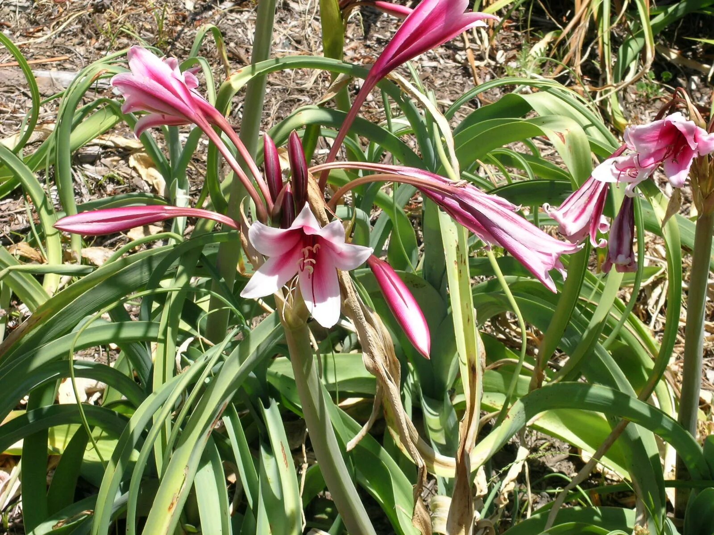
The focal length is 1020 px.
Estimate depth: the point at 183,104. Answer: 28.4 in
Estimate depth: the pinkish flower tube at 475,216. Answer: 26.5 in
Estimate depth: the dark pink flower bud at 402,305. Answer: 27.2 in
